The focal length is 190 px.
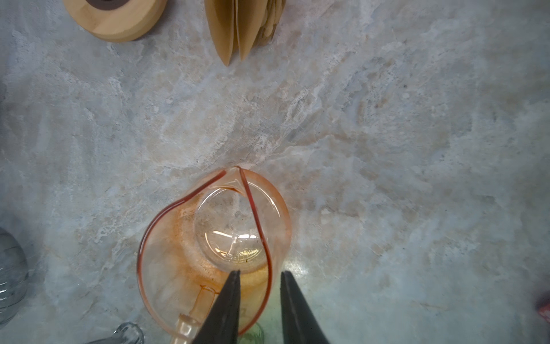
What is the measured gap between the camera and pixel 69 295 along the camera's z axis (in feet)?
0.678

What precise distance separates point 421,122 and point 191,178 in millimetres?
222

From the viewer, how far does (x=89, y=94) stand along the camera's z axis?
0.204 meters

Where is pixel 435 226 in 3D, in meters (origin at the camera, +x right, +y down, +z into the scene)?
(0.158, 0.046, 0.174)

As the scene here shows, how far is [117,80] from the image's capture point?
20.2 centimetres

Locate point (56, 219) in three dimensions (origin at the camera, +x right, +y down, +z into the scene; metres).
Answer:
(-0.222, 0.048, 0.208)

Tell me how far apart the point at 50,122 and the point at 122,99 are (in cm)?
8.6

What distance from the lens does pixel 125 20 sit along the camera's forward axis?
0.568 feet

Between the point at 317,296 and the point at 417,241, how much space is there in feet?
0.339

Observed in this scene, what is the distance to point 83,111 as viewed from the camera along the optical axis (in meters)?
0.205

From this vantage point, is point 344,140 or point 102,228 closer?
point 344,140

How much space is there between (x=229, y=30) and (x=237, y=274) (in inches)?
6.52

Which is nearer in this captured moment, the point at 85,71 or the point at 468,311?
the point at 468,311

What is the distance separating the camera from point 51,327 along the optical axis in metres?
0.209

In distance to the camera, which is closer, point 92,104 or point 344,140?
point 344,140

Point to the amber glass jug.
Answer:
(208, 238)

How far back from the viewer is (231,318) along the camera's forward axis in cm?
7.3

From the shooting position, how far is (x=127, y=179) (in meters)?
0.200
